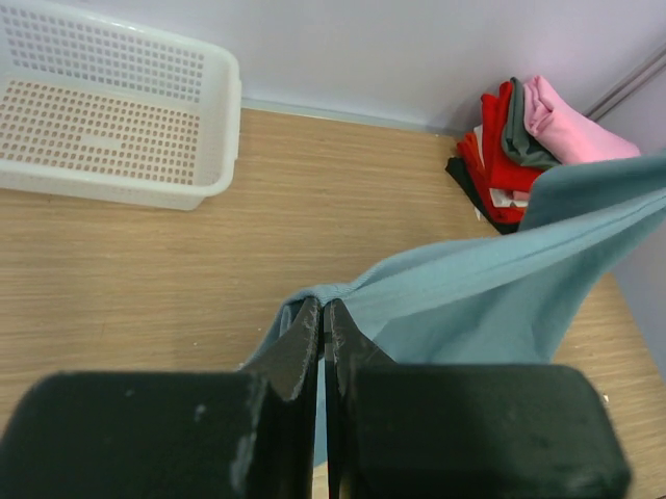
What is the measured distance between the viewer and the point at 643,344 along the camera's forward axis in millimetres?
776

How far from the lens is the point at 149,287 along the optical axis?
50.7 centimetres

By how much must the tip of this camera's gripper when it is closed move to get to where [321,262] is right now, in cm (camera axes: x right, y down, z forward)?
(-1.6, -0.2, 46.1)

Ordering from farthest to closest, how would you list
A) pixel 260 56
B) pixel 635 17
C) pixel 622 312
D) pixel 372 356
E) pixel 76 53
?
pixel 622 312, pixel 635 17, pixel 260 56, pixel 76 53, pixel 372 356

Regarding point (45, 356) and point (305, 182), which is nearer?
point (45, 356)

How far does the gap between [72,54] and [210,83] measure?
18.7cm

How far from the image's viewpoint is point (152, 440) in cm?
3.0

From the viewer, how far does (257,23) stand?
1.955 ft

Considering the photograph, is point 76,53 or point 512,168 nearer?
point 76,53

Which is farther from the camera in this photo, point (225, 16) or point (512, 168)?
point (512, 168)

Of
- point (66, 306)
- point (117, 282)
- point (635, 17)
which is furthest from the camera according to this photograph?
point (635, 17)

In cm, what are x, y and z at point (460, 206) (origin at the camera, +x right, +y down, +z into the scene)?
(23.9, -8.6, 77.0)

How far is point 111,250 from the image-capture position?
1.678 feet

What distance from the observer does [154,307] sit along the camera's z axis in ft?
1.635

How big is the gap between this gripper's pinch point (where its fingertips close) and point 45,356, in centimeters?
43.2

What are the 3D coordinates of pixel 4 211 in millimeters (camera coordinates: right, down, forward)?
(-397, -49, 487)

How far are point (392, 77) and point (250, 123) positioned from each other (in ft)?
0.877

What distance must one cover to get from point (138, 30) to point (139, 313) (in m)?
0.386

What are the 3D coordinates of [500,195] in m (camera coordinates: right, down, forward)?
(0.301, -0.101, 0.738)

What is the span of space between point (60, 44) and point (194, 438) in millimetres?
699

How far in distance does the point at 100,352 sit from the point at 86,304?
0.202 ft

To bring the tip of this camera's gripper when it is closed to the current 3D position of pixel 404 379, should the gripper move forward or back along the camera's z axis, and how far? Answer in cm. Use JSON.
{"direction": "back", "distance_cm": 11.6}

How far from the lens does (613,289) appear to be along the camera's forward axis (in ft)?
2.687

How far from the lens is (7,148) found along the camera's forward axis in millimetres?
520

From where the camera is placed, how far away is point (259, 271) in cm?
56.8

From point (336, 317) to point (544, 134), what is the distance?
67.3 cm

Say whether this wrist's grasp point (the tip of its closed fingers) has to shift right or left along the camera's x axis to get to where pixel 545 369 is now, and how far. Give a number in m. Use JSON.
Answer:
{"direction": "right", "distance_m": 0.021}
